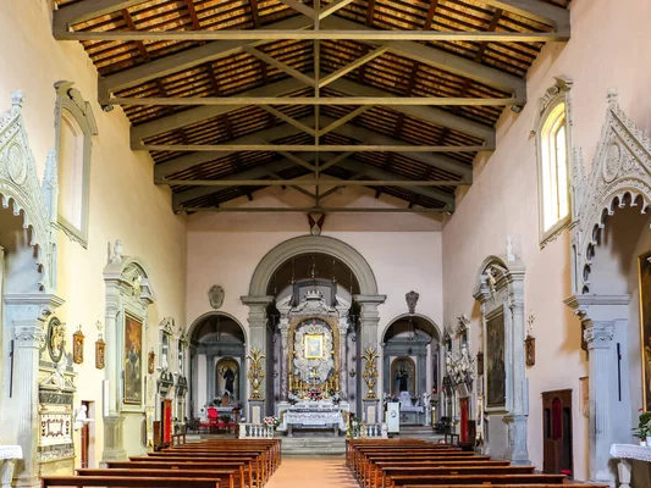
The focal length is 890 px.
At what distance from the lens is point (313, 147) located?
69.8 feet

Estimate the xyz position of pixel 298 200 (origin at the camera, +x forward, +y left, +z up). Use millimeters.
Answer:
(29895, 899, 1449)

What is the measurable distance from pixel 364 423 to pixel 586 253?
1579 centimetres

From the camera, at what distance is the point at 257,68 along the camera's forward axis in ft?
68.6

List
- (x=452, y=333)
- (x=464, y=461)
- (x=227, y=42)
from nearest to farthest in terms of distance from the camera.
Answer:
1. (x=464, y=461)
2. (x=227, y=42)
3. (x=452, y=333)

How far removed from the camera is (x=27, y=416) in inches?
503

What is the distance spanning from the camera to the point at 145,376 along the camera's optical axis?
874 inches

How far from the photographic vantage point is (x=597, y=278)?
1270 centimetres

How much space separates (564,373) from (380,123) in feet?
34.1

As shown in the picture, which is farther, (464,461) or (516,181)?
(516,181)

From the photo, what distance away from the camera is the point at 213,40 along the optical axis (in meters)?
18.2

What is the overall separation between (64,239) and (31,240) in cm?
382

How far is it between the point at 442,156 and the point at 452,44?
6.95 meters

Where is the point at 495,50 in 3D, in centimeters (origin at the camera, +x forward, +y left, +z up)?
(1781, -337, 384)

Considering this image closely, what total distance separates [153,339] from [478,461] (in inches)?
457

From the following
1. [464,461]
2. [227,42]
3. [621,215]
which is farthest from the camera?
[227,42]

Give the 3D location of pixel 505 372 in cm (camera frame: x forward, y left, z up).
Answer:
(1932, -386, -277)

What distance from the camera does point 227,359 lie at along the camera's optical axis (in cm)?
3322

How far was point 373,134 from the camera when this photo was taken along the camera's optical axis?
82.0 feet

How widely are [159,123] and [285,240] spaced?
9578 mm

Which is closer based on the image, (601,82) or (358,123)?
(601,82)

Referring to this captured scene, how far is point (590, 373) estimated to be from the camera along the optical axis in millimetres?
12926

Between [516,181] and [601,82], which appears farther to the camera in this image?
[516,181]
